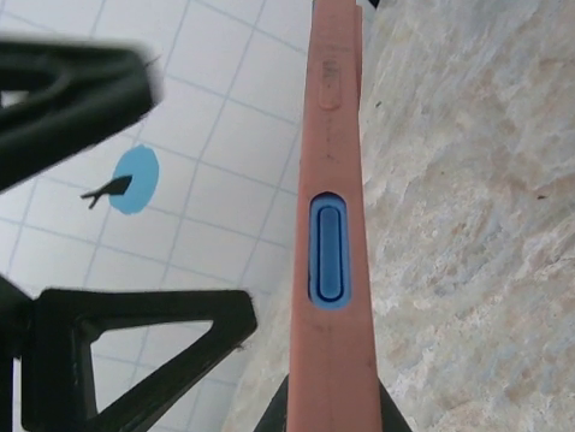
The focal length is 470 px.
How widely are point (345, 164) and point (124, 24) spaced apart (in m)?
0.553

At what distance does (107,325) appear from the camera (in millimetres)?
171

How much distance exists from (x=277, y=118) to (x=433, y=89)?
288mm

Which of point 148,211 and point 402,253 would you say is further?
point 148,211

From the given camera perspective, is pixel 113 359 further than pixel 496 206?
Yes

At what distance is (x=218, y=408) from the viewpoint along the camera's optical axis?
2.106 ft

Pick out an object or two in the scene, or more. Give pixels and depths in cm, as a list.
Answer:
- salmon phone case (338, 382): 5.5 cm

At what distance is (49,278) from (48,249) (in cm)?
3.5

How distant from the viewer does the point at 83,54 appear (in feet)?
0.281

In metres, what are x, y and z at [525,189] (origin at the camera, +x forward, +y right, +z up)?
(0.223, 0.116, 0.013)

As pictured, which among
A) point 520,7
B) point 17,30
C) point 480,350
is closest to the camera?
point 480,350

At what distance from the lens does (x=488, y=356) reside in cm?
20.9

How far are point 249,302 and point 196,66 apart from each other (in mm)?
469

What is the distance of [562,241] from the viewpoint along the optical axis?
0.629 feet

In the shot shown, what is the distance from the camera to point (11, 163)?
0.230ft

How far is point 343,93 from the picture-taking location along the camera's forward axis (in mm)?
92

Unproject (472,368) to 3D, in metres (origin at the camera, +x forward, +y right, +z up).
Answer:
(0.217, 0.088, -0.073)

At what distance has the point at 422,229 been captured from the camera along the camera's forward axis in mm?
298
